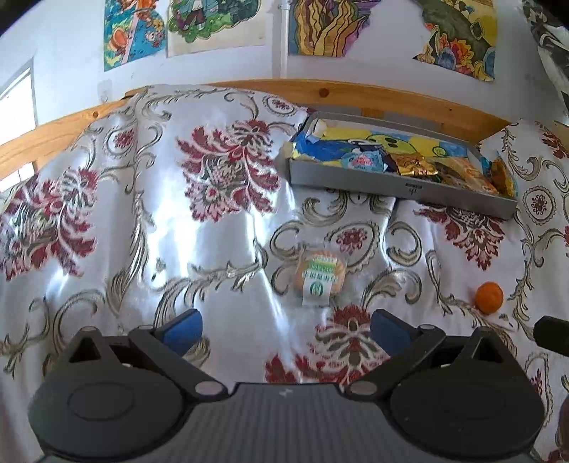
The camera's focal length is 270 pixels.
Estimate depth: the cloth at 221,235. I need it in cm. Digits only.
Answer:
28.1
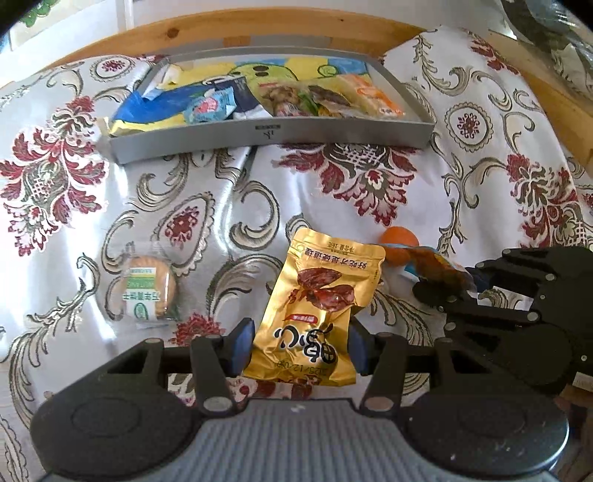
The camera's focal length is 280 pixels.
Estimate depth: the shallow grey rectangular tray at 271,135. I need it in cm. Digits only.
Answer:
24.8
